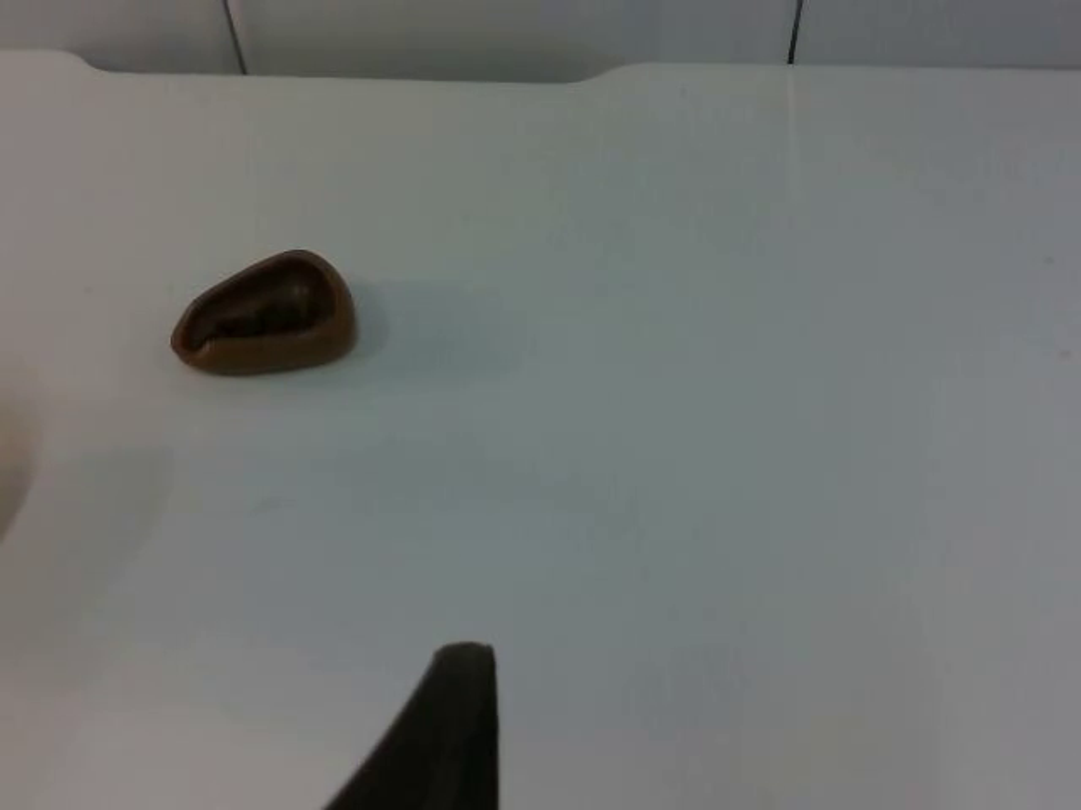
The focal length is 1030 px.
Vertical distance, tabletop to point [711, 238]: 0 cm.
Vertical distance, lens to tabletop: 38 cm.
